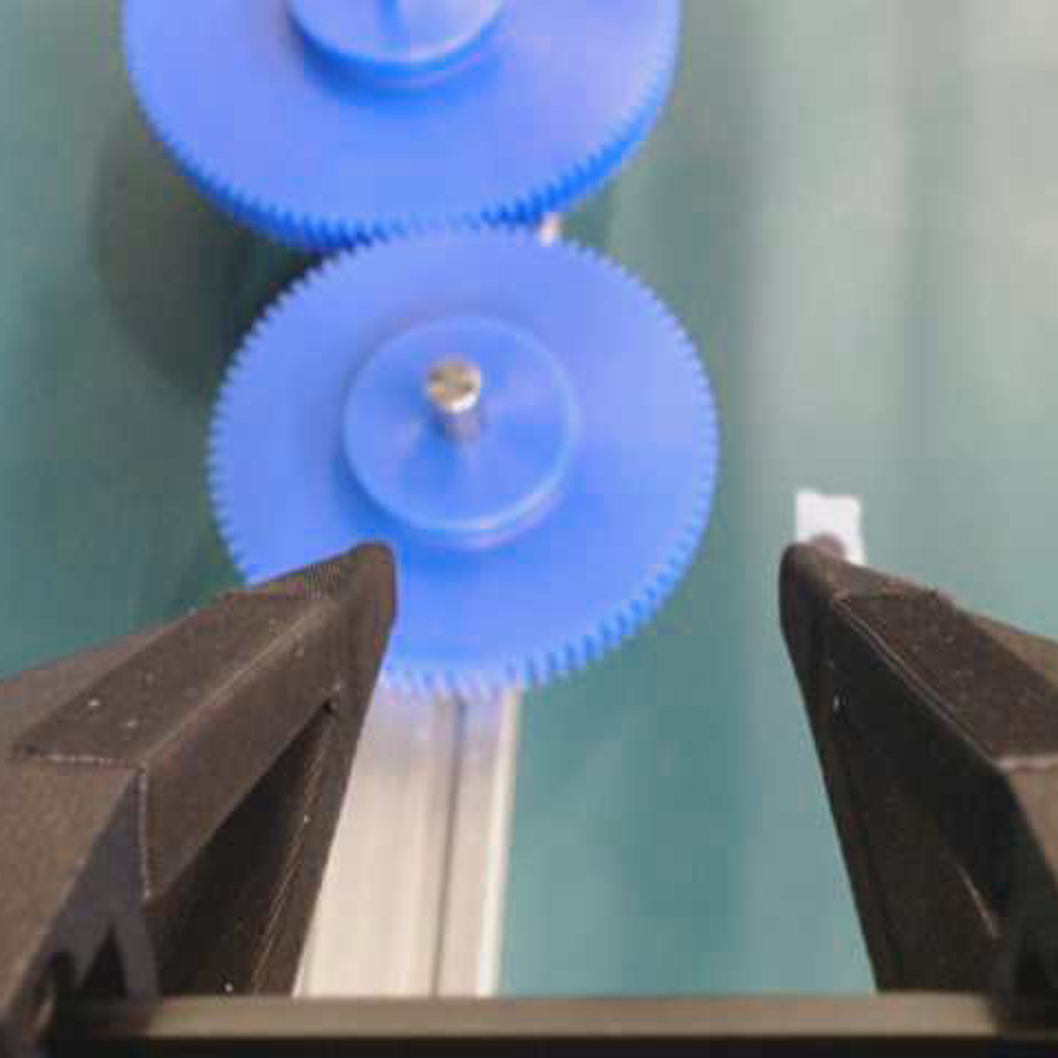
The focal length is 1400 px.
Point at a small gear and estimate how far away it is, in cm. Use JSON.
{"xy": [340, 122], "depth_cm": 36.8}
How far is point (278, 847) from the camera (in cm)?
13.1
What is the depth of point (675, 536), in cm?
31.6
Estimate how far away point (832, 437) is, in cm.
38.1
